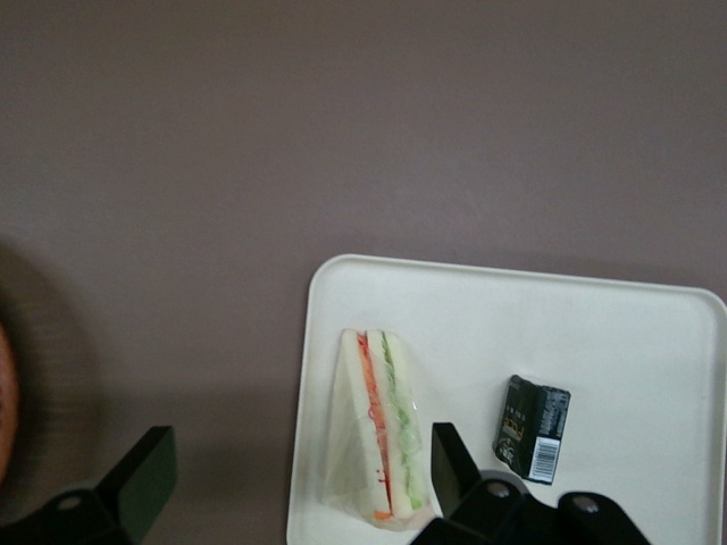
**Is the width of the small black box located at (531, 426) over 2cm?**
Yes

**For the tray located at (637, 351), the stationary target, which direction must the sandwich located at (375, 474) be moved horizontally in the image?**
right

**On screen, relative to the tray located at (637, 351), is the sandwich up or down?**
down

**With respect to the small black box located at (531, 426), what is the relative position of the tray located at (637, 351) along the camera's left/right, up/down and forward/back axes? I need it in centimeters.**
right by 11.8, up by 4.8 and forward by 5.8

